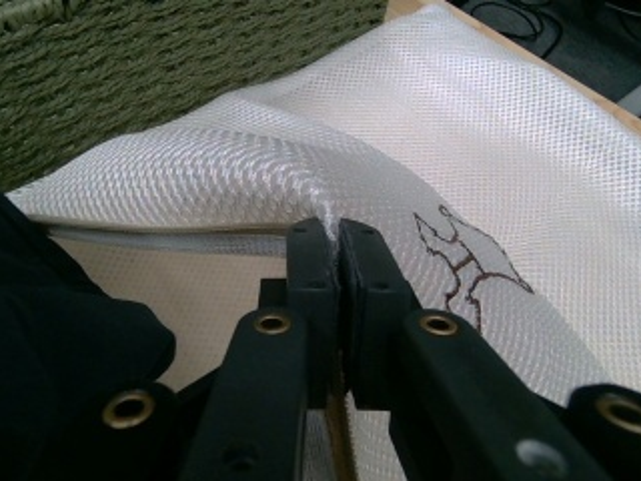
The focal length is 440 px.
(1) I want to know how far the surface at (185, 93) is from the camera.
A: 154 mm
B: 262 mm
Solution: B
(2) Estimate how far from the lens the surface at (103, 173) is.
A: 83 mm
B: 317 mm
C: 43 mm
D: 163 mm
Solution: D
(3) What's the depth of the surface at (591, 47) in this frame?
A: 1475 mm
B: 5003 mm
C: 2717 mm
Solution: A
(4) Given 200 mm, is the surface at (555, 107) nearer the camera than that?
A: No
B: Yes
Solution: A
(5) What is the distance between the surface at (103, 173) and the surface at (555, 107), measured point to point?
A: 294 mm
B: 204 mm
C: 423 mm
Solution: A
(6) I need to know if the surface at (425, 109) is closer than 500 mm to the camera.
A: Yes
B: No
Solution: A
